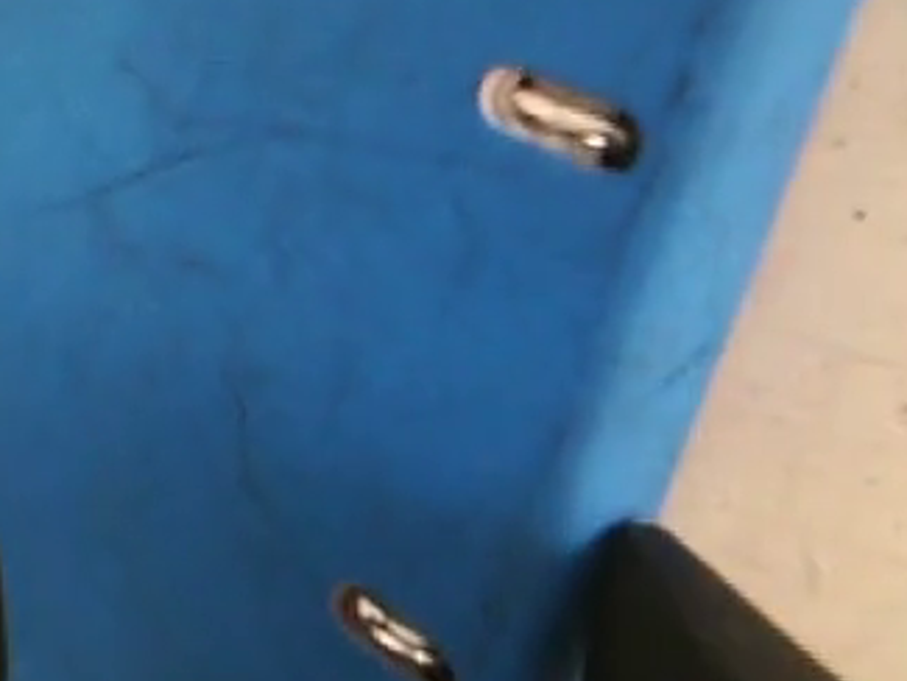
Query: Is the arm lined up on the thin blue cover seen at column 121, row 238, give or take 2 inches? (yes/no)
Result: yes
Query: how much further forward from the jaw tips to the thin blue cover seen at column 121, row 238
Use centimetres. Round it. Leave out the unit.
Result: 3
